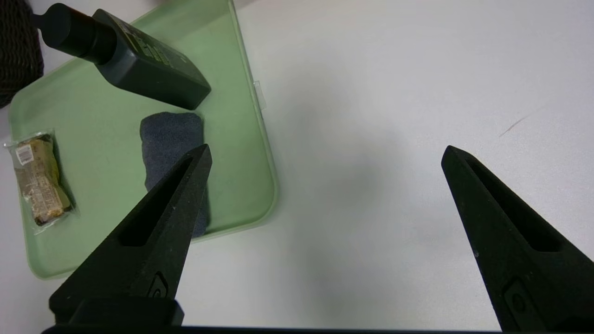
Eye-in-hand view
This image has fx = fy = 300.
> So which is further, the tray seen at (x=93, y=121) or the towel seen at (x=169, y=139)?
The tray.
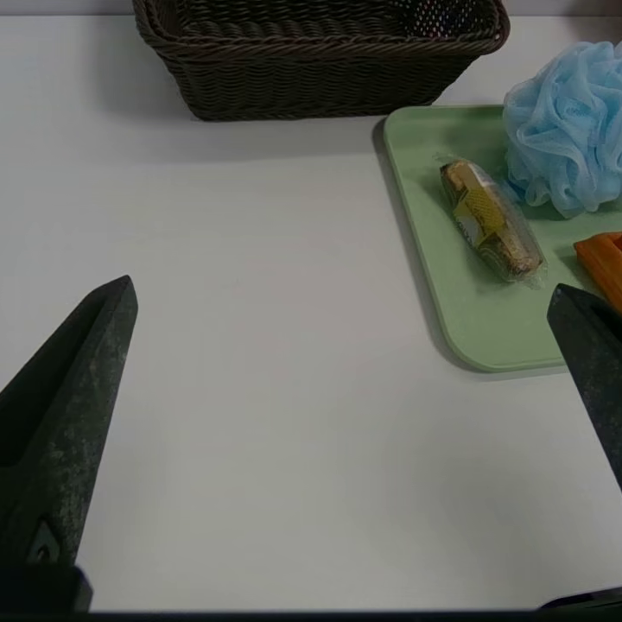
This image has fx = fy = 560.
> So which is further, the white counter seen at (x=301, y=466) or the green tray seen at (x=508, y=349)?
The green tray.
